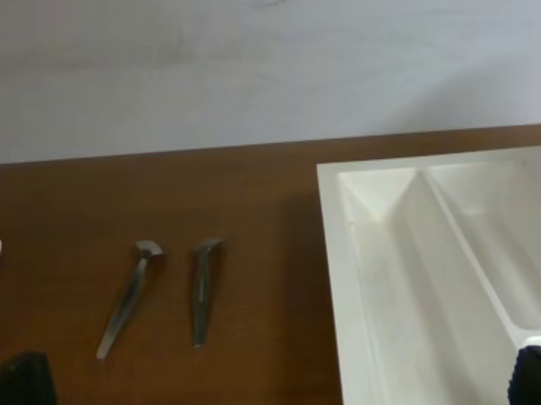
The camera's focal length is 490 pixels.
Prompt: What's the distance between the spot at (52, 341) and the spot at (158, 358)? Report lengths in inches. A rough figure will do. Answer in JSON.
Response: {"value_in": 3}

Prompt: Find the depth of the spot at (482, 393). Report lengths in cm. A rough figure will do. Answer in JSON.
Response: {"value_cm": 27}

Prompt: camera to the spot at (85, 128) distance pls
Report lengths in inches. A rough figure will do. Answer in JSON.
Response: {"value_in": 25}

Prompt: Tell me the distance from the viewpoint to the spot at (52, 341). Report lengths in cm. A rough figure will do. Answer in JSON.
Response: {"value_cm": 35}

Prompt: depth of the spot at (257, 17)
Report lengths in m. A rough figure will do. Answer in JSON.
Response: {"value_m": 0.56}

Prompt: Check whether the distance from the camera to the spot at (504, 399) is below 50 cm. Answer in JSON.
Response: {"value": true}

